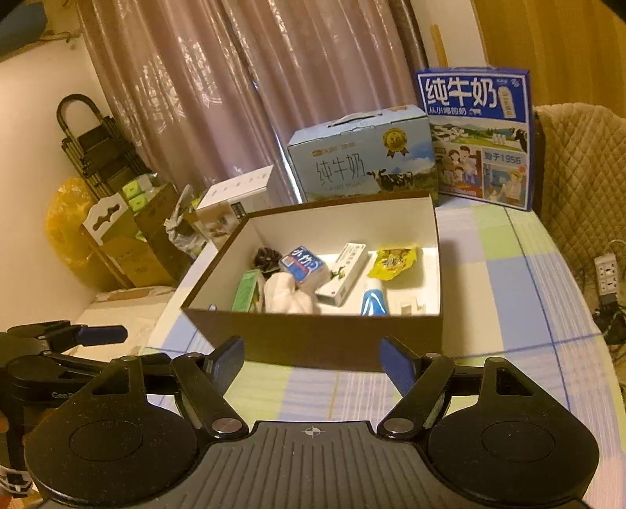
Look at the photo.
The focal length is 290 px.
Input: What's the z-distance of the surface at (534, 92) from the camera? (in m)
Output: Somewhere near 0.394 m.
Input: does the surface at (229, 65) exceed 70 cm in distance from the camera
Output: Yes.
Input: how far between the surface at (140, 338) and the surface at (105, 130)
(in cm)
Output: ~147.8 cm
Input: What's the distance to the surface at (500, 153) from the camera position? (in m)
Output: The depth is 0.439 m.
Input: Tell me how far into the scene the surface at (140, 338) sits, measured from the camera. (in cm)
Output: 101.9 cm.
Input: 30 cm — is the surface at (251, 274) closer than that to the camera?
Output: No.
